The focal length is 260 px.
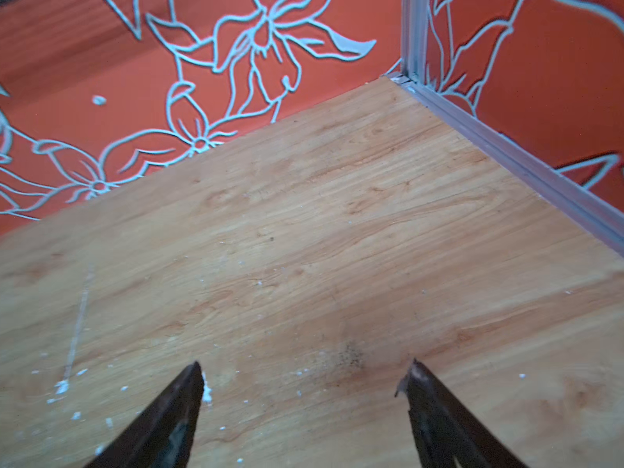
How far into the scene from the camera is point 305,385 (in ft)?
0.734

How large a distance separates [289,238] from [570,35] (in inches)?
14.25

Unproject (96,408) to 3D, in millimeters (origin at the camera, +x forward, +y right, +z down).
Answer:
(256, -212, 160)

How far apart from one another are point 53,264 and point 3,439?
0.240 metres

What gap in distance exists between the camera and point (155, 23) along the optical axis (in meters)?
0.397

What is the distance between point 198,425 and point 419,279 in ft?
0.756

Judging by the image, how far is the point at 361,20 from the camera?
46.8 centimetres

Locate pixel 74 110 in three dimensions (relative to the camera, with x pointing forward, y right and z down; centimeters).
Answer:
(44.5, -42.1, -20.4)

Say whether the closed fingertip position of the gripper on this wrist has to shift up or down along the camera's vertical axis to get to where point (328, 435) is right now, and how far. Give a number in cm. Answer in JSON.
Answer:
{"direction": "down", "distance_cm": 9.3}

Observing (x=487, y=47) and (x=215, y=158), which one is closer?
(x=487, y=47)

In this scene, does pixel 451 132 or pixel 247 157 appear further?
pixel 247 157

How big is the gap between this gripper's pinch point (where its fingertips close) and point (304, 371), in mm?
149

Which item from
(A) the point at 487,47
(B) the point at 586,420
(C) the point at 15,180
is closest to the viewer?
(B) the point at 586,420

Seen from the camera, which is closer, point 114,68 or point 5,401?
point 5,401

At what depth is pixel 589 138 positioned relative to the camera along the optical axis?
0.295 metres

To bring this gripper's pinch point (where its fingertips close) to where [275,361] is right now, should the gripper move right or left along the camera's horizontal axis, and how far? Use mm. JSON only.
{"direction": "left", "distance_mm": 29}

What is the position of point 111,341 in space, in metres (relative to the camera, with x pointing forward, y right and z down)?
(0.297, -0.230, 0.116)

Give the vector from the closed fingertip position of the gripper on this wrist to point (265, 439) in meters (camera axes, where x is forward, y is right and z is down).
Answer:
(0.113, -0.033, 0.103)

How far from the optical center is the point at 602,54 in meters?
0.259

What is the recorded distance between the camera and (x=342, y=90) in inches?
21.33

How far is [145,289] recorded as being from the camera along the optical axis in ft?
1.091

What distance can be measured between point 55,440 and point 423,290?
1.221 feet

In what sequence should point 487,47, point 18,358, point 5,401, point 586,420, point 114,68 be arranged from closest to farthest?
point 586,420 → point 5,401 → point 18,358 → point 487,47 → point 114,68

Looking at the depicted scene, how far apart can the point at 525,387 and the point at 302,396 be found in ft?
0.529

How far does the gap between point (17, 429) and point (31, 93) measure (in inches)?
18.19

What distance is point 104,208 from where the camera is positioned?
47.8 cm

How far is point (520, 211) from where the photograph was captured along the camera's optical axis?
0.270 meters
